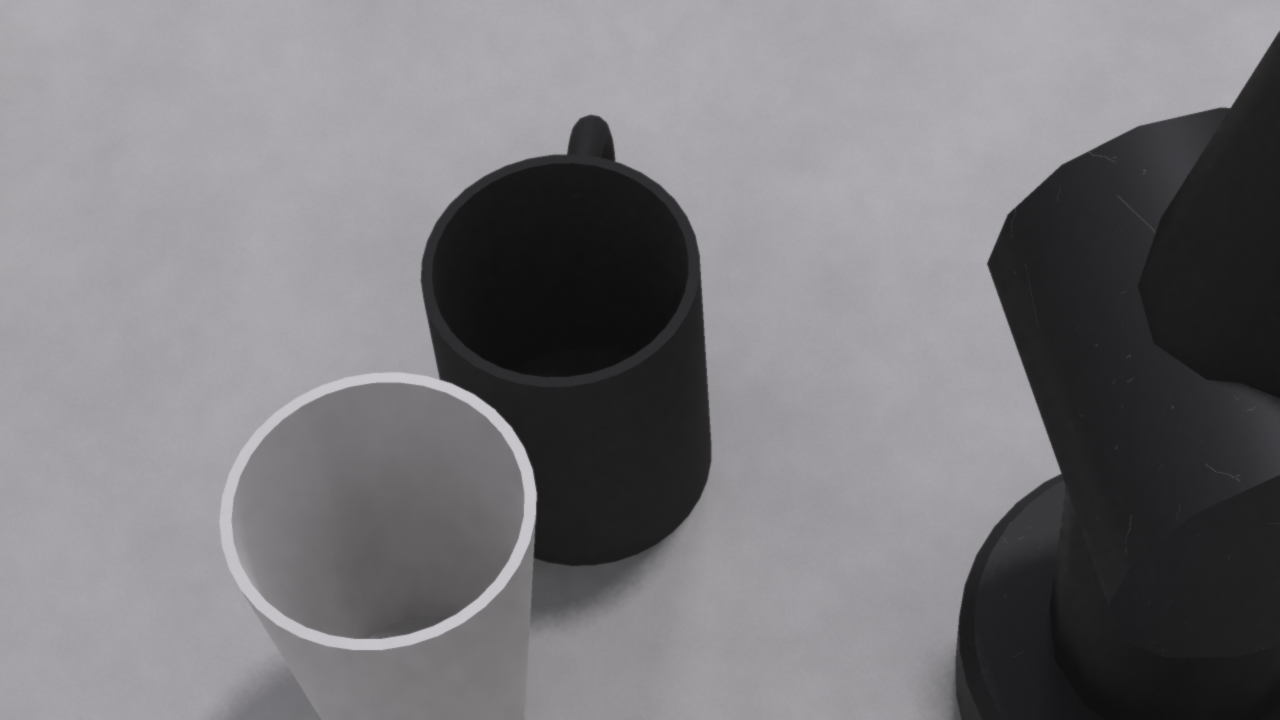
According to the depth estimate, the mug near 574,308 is 35.2 in from the camera.
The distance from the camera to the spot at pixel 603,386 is 31.4 in.
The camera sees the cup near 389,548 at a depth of 33.1 in.
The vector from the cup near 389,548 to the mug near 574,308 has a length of 3.9 in.
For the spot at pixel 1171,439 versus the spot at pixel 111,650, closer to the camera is the spot at pixel 1171,439.
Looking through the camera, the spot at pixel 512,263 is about 34.1 in away.
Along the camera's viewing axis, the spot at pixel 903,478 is 35.0 in out.
